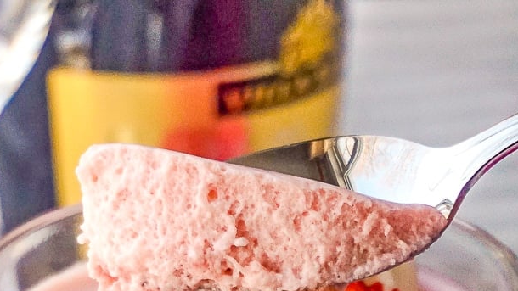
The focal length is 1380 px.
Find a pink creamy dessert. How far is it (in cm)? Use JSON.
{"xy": [229, 231], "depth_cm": 18.1}
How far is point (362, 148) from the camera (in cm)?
21.2
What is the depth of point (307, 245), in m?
0.183
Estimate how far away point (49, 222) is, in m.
0.230
